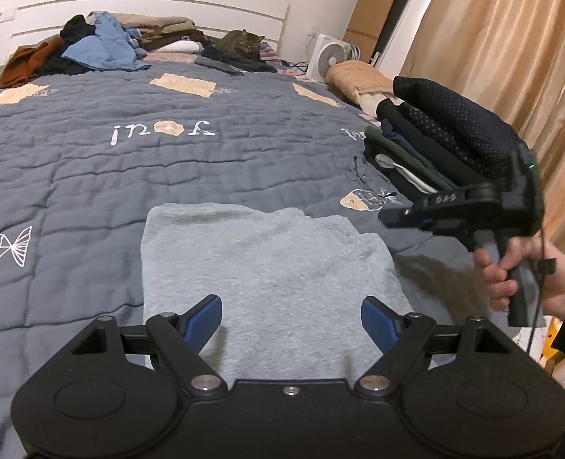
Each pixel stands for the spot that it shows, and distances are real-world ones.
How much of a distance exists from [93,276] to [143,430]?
22.6 centimetres

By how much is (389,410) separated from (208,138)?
507mm

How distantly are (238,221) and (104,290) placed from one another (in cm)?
14.6

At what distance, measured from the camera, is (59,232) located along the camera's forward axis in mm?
237

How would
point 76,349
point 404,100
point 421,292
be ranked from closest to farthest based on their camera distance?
point 76,349
point 421,292
point 404,100

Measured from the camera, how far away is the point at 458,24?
108.0cm

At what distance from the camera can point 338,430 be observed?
0.047 meters

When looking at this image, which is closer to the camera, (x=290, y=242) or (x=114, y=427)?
(x=114, y=427)

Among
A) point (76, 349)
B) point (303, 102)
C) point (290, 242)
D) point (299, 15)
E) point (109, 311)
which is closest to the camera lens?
point (76, 349)

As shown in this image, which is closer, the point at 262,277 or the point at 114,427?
the point at 114,427

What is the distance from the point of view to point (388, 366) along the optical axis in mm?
65

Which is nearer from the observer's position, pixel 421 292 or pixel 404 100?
pixel 421 292

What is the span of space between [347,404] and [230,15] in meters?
1.897

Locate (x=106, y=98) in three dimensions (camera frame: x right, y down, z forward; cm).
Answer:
(-41.4, -30.4, 53.0)

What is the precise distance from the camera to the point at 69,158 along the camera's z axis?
331mm

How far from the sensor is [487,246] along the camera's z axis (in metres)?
0.236

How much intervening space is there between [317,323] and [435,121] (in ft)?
1.608

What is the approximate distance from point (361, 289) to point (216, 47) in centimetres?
153.0

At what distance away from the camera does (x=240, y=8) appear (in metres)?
1.364

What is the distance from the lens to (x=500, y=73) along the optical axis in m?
0.967

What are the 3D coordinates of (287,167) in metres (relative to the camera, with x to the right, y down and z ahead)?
(0.009, -0.105, 0.481)

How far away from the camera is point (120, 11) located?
1.033 m

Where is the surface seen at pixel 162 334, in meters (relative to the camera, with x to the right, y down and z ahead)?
(-0.038, 0.033, 0.082)
